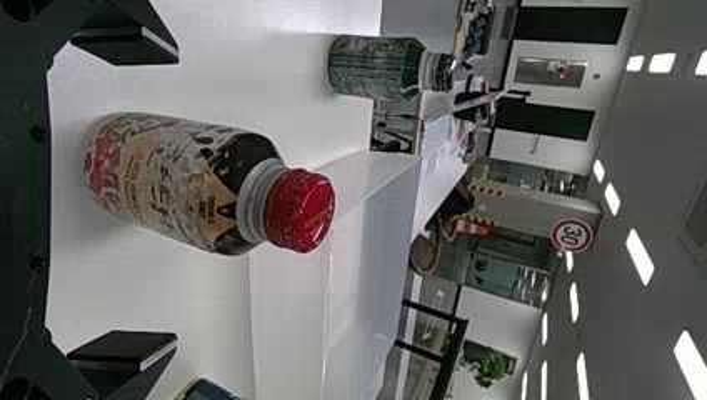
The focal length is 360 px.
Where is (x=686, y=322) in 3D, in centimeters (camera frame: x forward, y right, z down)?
(343.5, 318.6, 119.0)

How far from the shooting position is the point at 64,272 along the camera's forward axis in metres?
0.20

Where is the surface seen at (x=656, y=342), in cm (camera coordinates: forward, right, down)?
(392.8, 332.0, 158.4)

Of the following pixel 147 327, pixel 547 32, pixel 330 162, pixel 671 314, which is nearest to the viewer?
pixel 147 327

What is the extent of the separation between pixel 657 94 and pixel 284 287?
25.252 feet

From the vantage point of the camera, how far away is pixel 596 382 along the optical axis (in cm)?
536.7

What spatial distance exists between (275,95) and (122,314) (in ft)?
0.69

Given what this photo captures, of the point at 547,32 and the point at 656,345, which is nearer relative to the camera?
the point at 656,345

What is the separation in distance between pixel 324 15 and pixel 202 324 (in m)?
0.32

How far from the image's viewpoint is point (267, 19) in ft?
0.96

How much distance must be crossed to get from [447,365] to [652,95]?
6.84m

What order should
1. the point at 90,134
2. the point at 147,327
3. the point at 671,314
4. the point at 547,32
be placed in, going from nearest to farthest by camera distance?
1. the point at 90,134
2. the point at 147,327
3. the point at 671,314
4. the point at 547,32

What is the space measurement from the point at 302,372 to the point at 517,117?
10.96 m

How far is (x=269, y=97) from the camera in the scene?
32.0 centimetres

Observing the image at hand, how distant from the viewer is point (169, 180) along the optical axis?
162mm

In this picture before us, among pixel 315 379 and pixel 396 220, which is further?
pixel 396 220

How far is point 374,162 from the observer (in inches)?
18.37

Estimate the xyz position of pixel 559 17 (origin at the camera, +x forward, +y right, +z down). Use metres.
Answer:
(8.648, 4.971, -4.397)

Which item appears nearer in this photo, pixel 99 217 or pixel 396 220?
pixel 99 217

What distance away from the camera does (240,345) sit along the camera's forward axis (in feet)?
1.20

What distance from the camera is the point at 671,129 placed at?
4.98m

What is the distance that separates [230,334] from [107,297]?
14.6cm

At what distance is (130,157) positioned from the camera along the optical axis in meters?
0.17
